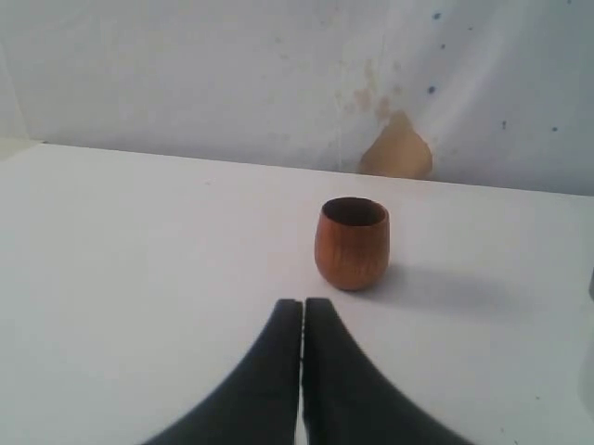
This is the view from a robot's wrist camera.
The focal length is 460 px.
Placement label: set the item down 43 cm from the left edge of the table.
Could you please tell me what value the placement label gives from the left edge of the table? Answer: The placement label gives 43 cm.
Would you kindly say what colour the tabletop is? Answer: The tabletop is white.
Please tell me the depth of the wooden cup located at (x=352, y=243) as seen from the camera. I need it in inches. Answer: 16.7
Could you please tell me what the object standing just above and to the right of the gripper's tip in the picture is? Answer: A brown wood-look cup
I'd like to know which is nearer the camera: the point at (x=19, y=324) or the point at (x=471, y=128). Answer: point at (x=19, y=324)
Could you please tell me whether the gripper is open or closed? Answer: The gripper appears to be closed.
